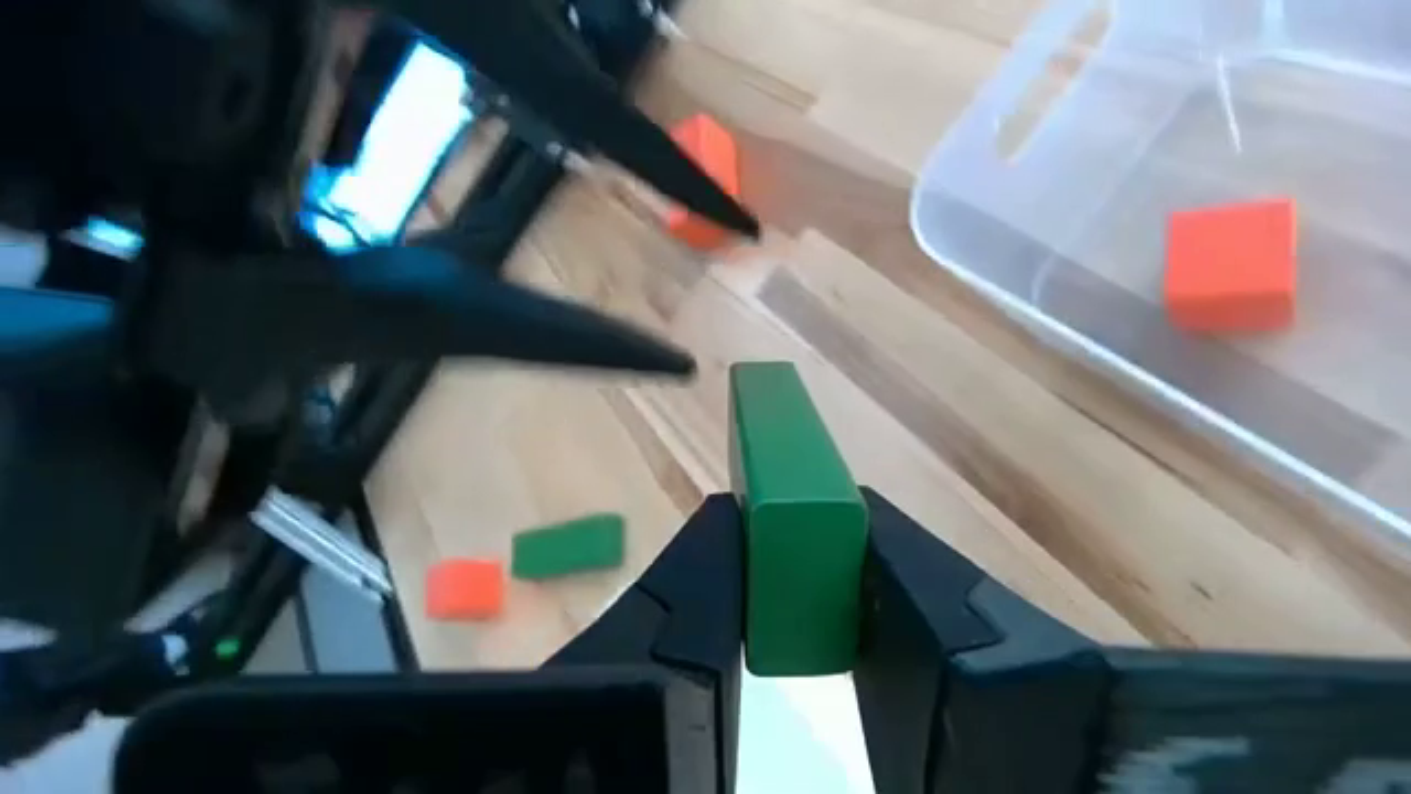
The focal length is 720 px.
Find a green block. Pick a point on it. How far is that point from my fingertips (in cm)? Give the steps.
Where the fingertips would meet: at (788, 521), depth: about 10.9 cm
Green block: at (792, 512), depth: about 8.4 cm
Ahead = object depth - fingertip depth = 8.4 - 10.9 = -2.5 cm
Right of the fingertips: about -0.2 cm
Down from the fingertips: about -0.5 cm
Total distance = sqrt(ahead^2 + right^2 + down^2) = sqrt((-2.5)^2 + (-0.2)^2 + (-0.5)^2) = 2.6 cm
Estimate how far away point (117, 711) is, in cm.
56.6
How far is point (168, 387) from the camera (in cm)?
11.6
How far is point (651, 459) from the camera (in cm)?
37.3
